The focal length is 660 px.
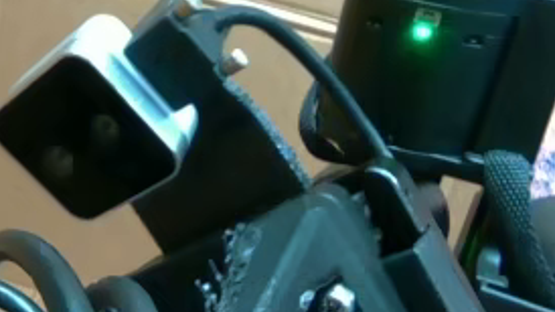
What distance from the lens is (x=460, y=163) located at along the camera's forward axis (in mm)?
219

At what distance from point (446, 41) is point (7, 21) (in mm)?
634

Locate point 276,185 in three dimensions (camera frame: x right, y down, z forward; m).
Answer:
(-0.001, 0.008, 0.179)

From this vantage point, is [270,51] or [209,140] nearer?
[209,140]

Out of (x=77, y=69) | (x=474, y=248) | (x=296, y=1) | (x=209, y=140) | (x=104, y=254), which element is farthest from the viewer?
(x=104, y=254)

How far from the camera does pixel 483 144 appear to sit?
0.221 m

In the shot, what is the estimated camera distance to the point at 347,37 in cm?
22.2

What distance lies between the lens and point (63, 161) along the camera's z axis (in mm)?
165

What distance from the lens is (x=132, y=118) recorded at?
0.157m

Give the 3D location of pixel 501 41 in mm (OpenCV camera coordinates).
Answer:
(64, -34, 215)

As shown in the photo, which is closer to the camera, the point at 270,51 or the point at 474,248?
the point at 474,248

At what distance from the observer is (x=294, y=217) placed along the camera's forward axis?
141mm

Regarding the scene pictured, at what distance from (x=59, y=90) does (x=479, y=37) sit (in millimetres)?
127

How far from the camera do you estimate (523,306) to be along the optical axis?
7.88 inches

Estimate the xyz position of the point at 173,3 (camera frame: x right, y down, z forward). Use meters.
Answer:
(-0.026, -0.038, 0.162)

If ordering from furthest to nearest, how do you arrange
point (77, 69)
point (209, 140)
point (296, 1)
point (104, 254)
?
point (104, 254) > point (296, 1) > point (209, 140) > point (77, 69)

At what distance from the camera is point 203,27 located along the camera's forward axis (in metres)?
0.164

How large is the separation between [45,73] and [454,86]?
0.124 metres

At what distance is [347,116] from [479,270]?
59mm

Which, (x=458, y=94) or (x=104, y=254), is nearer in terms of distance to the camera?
(x=458, y=94)

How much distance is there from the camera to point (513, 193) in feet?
0.695

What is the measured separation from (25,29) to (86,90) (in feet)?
2.073
